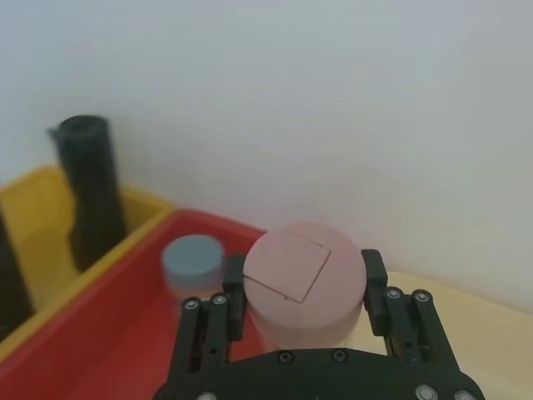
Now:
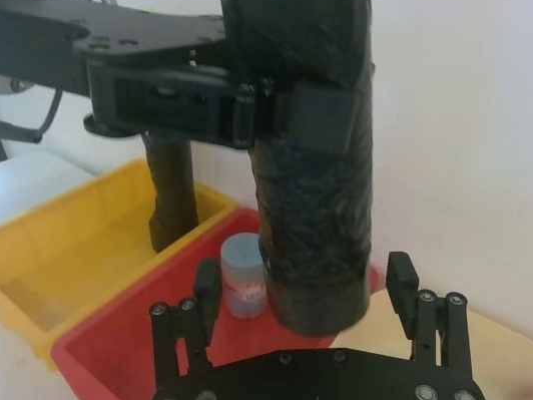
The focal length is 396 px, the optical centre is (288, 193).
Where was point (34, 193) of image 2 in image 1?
out of view
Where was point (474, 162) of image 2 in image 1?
[439, 131]
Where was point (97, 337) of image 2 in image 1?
[10, 390]
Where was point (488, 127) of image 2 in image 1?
[452, 91]
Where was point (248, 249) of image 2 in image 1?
[199, 252]
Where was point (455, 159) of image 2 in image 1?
[418, 129]
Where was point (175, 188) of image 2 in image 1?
[98, 193]
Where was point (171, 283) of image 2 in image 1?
[105, 306]
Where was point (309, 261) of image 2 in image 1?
moved
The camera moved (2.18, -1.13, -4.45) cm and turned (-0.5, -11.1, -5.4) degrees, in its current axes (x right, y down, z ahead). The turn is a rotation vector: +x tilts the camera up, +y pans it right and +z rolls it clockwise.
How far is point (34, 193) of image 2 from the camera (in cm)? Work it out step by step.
Same point in image 1: out of view, so can't triangulate
Depth by eye ≈ 57.9 cm
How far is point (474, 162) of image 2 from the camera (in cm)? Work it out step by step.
Same point in image 1: (439, 131)
Lens distortion: small
Corrected for the turn = (439, 131) rotated by (0.5, 11.1, 5.4) degrees = (542, 141)
Disparity in x = 542 − 474 = 68 px
Pixels from centre = 542 − 288 = 254 px
Depth = (focal length × move right − pixels from centre × move ahead) / disparity = (396 × 2.18 − 254 × (-4.45)) / 68 = (863.28 − (-1130.3)) / 68 = 1993.58 / 68 = 29.3 cm
